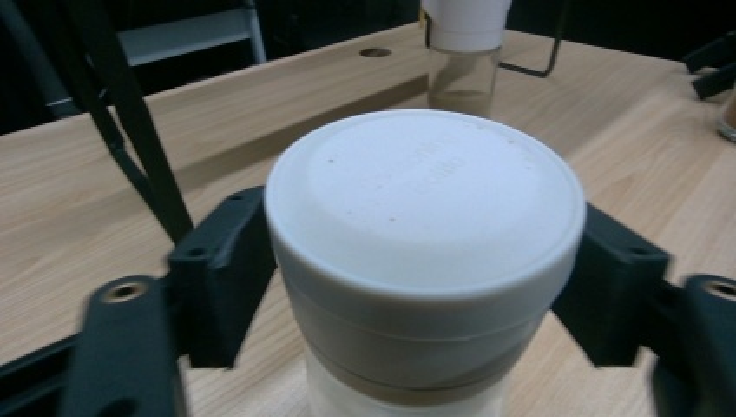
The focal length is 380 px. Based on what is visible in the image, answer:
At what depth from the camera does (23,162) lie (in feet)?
1.262

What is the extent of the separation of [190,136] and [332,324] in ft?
1.300

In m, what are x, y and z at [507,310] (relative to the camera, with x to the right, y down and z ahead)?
(0.024, 0.017, 0.065)

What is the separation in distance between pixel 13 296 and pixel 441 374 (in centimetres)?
30.8

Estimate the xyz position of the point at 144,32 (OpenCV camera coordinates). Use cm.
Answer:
(-102.4, -81.1, 171.3)

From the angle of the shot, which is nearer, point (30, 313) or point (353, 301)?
point (353, 301)

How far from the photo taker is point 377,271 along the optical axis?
0.064 metres

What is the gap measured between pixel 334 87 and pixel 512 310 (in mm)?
485

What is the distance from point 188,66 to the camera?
2107mm

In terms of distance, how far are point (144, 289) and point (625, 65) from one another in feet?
2.262

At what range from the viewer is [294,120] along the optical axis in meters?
0.431

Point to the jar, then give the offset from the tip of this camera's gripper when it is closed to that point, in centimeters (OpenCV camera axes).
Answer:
(466, 44), offset (8.0, -15.3, 23.3)

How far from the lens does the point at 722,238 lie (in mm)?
262

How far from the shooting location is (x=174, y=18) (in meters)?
1.809

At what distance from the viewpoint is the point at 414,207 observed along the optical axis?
0.075m

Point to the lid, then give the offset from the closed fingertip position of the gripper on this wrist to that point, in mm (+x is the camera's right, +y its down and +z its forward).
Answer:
(426,200), offset (2, -4, -35)

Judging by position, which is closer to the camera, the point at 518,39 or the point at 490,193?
the point at 490,193

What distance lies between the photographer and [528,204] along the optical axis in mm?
75

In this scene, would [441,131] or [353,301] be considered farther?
[441,131]
